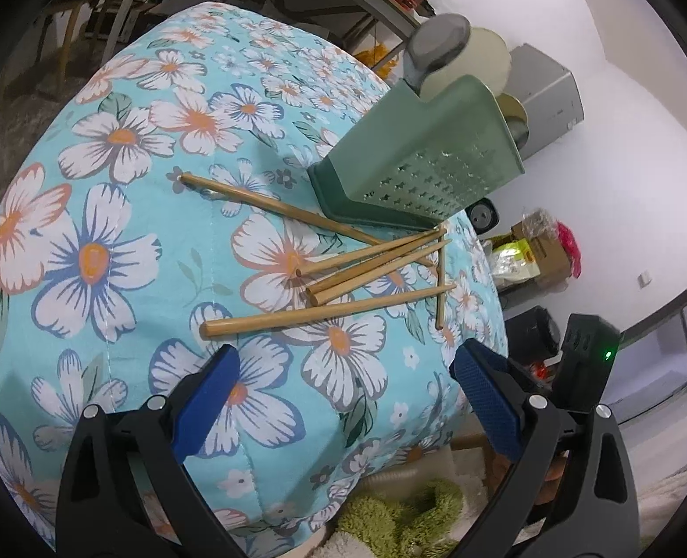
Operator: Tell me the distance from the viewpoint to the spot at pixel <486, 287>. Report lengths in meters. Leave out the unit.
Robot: 0.371
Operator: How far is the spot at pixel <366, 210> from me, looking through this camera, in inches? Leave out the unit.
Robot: 8.2
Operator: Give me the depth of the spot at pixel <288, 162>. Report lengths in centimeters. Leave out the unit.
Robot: 18.3
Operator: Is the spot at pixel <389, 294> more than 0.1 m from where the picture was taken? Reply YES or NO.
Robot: YES.
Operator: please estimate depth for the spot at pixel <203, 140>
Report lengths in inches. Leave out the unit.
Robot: 5.3
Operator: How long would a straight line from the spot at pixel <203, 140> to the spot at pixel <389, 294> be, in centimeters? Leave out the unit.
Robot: 16.6
